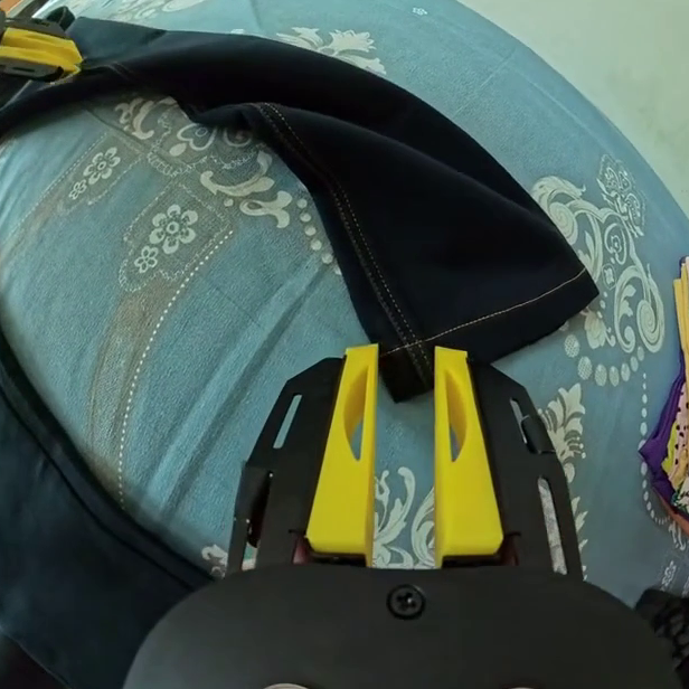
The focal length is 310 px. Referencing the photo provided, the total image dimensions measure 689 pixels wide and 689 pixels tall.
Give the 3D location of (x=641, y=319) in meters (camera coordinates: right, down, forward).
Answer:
(0.339, -0.035, 0.252)

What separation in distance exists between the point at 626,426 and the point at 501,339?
18.8 cm

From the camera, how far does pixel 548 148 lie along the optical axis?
0.274 m

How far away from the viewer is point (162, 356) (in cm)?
19.0

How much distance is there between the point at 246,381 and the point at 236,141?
0.197 metres

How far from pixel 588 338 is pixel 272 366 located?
0.278 m

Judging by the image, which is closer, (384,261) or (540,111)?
(384,261)

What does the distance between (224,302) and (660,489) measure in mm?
444

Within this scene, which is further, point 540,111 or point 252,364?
point 540,111

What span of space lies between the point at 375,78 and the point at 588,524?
1.450ft

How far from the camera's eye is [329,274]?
21.6cm

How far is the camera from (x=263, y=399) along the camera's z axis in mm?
194

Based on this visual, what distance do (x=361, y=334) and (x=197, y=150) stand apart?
0.209 metres

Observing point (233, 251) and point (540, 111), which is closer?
point (233, 251)

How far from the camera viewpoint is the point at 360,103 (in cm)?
21.7

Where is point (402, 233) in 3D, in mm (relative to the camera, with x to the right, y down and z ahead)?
(39, -79, 211)

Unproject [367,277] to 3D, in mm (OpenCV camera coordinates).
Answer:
(15, -45, 208)

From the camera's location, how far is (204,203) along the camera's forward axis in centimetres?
21.6

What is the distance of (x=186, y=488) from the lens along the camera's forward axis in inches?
6.92

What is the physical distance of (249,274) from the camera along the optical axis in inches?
8.25

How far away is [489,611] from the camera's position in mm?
37
